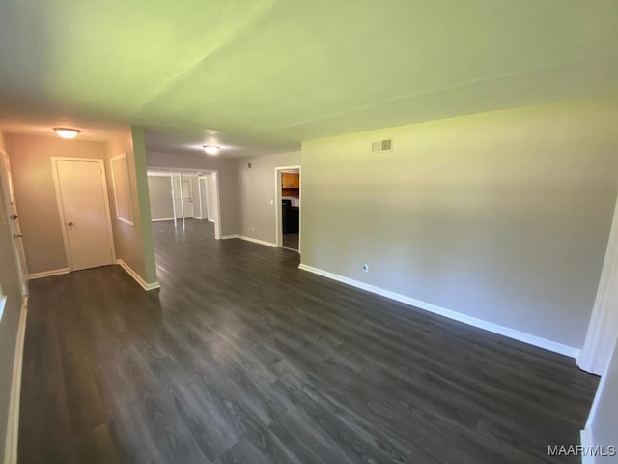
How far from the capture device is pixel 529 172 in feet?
8.13

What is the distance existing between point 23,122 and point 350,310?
4.74m

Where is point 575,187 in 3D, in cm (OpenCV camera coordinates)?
(238, -40, 229)

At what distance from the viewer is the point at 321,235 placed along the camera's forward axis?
4562 millimetres

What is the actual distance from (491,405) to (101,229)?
6311 millimetres

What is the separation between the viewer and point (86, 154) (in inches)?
182

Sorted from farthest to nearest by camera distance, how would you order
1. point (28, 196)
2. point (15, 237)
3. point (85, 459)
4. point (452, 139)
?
1. point (28, 196)
2. point (15, 237)
3. point (452, 139)
4. point (85, 459)

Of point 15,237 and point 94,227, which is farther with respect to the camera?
point 94,227

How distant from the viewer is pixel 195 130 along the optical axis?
3.69 meters

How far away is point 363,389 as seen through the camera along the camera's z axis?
2.05 metres

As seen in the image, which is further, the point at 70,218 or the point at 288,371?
the point at 70,218

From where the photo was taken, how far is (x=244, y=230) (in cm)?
770

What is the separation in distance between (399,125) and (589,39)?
198 centimetres

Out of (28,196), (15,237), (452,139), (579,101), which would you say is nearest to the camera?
(579,101)

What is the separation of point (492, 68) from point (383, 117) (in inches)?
50.5

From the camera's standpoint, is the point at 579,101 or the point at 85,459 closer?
the point at 85,459

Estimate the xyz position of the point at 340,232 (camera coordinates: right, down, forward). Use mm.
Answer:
(520, 8, 4242)

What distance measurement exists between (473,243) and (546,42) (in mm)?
1991

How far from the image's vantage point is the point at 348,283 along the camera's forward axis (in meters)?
4.22

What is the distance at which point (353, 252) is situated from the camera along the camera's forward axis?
408cm

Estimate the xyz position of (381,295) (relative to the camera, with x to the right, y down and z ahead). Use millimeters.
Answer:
(1078, 935, 3785)

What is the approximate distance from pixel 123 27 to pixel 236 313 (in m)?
2.83

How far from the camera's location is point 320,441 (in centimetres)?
161
